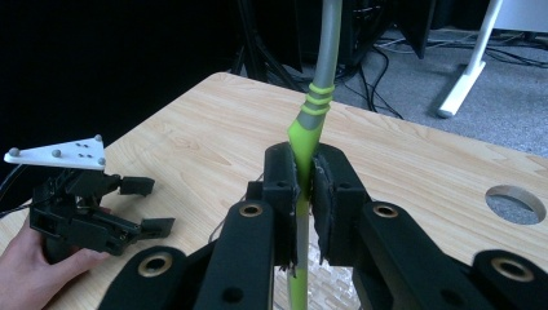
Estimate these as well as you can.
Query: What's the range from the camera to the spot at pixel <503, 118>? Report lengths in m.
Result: About 1.22 m from the camera.
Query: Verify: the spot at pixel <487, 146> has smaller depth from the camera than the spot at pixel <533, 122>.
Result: Yep.
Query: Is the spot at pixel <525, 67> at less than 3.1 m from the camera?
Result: Yep.
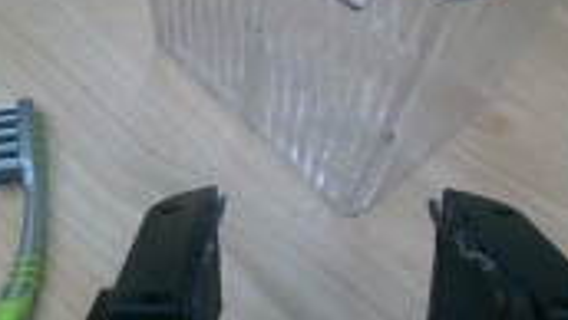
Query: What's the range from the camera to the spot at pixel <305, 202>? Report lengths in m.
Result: About 0.23 m from the camera.
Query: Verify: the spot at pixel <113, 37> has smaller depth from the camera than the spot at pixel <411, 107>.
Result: Nope.
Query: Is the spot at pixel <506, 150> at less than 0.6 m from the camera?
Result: Yep.
